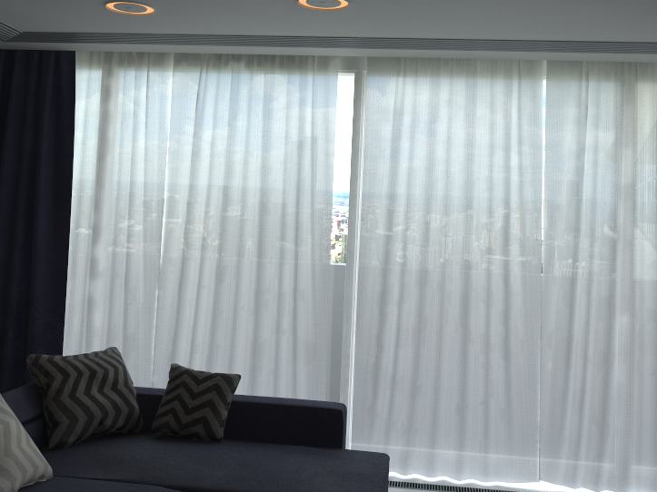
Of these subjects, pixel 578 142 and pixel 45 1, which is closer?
pixel 45 1

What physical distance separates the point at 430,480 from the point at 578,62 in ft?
8.82

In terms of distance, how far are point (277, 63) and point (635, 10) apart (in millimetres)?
2313

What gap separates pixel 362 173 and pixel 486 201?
32.0 inches

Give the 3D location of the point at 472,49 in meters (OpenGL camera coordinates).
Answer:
(0.84, 1.15, -4.60)

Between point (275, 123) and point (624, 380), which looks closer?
point (624, 380)

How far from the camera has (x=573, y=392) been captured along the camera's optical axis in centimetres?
491

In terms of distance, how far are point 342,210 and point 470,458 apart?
169cm

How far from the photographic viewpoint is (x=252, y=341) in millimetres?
5163

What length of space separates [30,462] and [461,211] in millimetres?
2760

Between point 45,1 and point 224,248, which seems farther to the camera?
point 224,248

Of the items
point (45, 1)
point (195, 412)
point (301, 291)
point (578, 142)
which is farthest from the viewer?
point (301, 291)

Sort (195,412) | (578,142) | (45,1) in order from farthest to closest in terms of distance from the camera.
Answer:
(578,142) → (195,412) → (45,1)

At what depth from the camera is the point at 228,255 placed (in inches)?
205

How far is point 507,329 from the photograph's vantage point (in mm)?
4883

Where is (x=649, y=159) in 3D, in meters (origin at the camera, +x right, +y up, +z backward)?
(1.94, 0.52, -4.81)

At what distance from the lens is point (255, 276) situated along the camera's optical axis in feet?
16.9

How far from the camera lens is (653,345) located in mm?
4798

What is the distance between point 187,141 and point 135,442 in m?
1.95

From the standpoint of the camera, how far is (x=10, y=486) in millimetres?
3329

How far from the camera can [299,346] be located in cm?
512

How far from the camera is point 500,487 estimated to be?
4.90m

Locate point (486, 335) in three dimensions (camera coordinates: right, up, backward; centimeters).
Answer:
(95, -53, -493)
